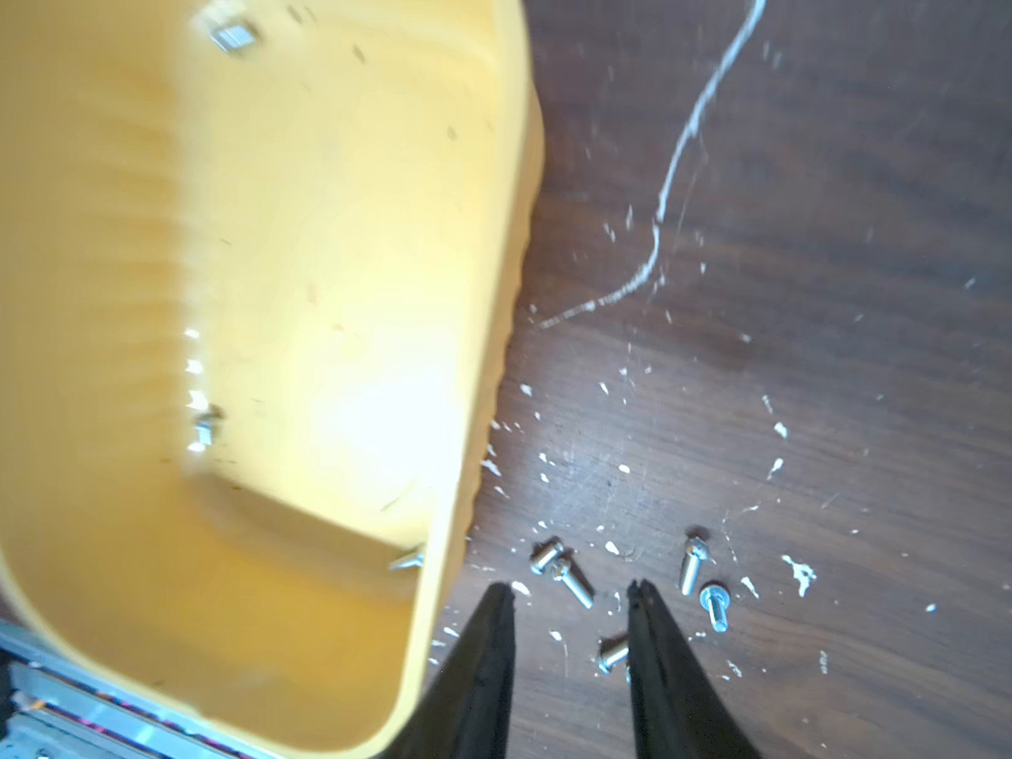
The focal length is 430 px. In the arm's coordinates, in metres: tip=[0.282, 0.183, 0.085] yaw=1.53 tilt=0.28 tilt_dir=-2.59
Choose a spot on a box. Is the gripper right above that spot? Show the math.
Box: pixel (350, 230)
Spot straight below the gripper: (597, 458)
Offset right in the picture ≈ -0.098 m
Offset up in the picture ≈ 0.083 m
Picture right, in the arm's axes = (cos(yaw), sin(yaw)) = (cos(1.53), sin(1.53)) = (0.041, 0.999)
Picture up, in the arm's axes = (-sin(yaw), cos(yaw)) = (-0.999, 0.041)
Move = offset right × picture right + offset up × picture up = -0.098 × (0.041, 0.999) + 0.083 × (-0.999, 0.041) = (-0.087, -0.094) m
Goal = tip + move = (0.282, 0.183) + (-0.087, -0.094) = (0.195, 0.089) m
Length of the move = √((-0.087)² + (-0.094)²) = 0.128 m
Lined up (within 0.02 m)? 0.128 ≥ 0.02, so no
